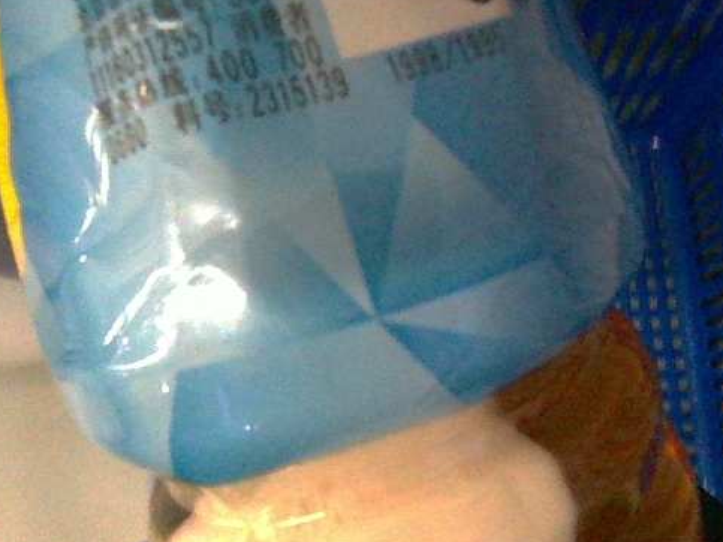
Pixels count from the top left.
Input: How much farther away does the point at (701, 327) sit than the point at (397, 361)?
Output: 13.2 inches
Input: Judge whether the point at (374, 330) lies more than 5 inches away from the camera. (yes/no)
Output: no
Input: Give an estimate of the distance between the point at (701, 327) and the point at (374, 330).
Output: 16.2 inches
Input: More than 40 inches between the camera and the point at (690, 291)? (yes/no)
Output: no
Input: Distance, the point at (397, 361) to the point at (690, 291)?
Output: 16.2 inches
